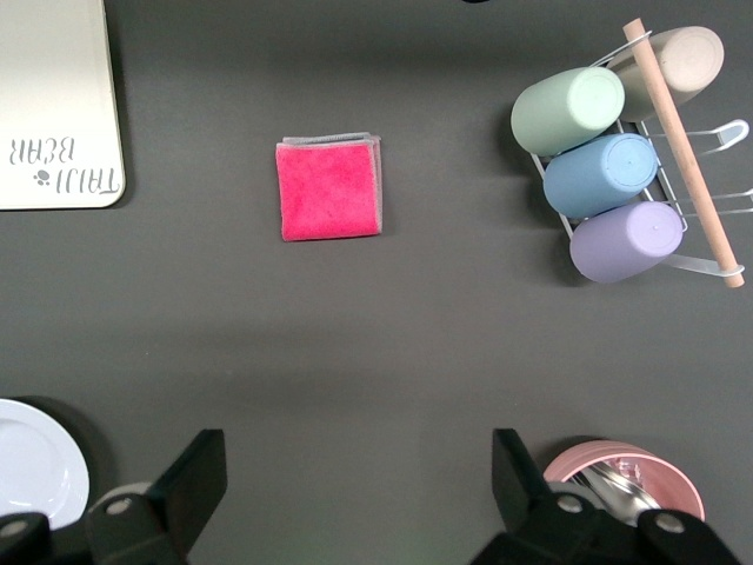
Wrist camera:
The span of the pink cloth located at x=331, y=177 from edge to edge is five inches.
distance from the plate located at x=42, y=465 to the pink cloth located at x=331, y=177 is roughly twenty-two inches
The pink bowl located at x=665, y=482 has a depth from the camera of twenty-two inches.
